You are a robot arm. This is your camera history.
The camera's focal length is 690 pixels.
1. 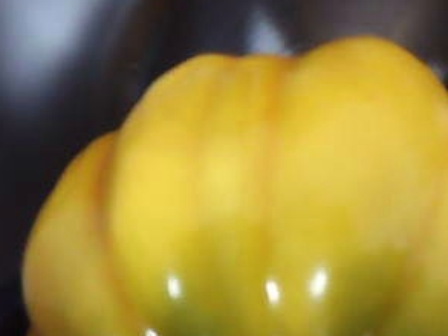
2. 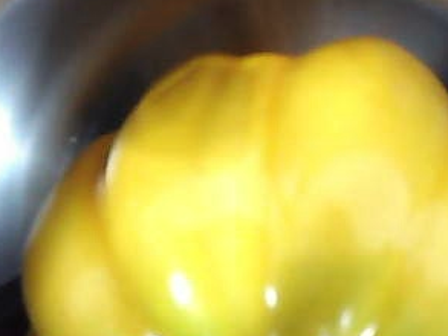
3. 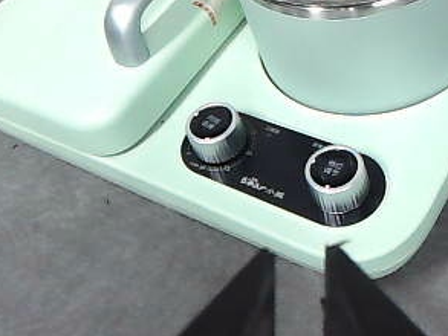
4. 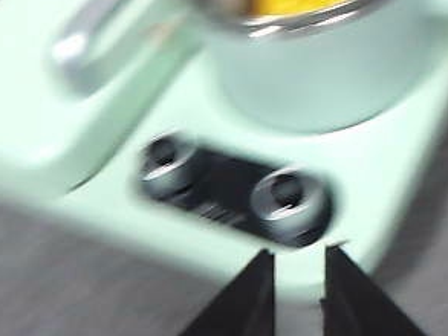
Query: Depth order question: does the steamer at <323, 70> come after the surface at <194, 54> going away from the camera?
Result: nope
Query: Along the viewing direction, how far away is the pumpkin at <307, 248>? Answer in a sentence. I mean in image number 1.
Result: It's 7.4 cm away.
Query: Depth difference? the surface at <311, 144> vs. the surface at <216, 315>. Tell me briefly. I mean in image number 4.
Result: Just about 31.5 cm.
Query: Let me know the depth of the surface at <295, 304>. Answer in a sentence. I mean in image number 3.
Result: I'd say 41.3 cm.
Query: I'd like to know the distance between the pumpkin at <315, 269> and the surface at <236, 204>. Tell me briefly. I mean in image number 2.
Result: Roughly 1.0 cm.
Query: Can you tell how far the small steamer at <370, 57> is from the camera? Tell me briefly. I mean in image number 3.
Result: 37.1 cm, roughly.
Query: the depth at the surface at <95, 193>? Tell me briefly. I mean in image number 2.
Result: Looks like 8.1 cm.
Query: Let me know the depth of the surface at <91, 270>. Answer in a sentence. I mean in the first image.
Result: I'd say 8.5 cm.
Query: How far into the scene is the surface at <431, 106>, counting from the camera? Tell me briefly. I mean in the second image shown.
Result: Approximately 7.7 cm.
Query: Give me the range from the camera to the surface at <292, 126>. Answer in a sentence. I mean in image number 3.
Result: I'd say 42.3 cm.
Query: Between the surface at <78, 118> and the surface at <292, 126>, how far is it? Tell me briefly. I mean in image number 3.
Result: 13.2 cm
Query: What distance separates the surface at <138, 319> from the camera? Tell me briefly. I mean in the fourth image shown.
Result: Looks like 44.2 cm.
